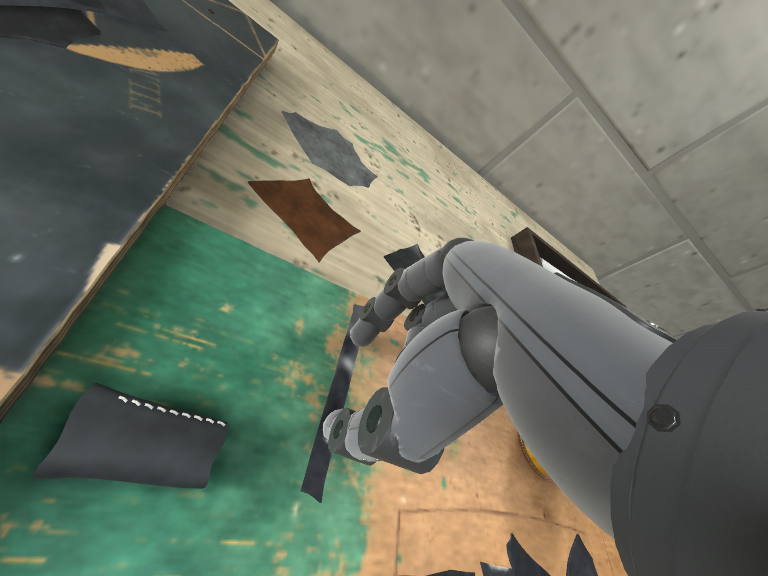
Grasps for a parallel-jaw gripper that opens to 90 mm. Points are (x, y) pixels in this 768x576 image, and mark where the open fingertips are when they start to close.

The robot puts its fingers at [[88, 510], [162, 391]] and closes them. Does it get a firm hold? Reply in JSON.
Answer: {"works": true}

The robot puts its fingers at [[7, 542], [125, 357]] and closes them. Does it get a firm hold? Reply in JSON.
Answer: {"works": true}

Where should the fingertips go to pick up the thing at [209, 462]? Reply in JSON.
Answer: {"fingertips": [[108, 525], [176, 380]]}

